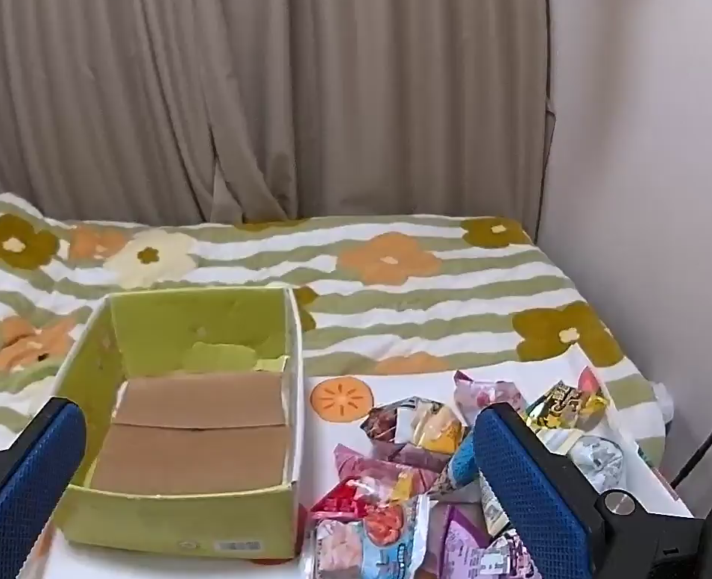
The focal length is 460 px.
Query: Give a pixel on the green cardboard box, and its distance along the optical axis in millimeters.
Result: (186,518), 317 mm
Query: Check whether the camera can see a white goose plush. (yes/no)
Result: no
